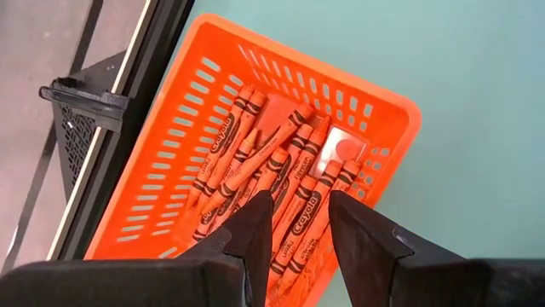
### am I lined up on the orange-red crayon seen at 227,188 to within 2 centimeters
no

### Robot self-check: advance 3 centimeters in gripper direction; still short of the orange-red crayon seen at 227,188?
yes

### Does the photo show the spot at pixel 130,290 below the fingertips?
yes

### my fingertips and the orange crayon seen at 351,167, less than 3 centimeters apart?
no

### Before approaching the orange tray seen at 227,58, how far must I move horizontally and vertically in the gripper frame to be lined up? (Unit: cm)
left: 3.5; up: 5.4

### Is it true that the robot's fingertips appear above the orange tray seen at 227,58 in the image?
no

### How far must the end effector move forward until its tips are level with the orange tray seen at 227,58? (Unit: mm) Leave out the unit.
58

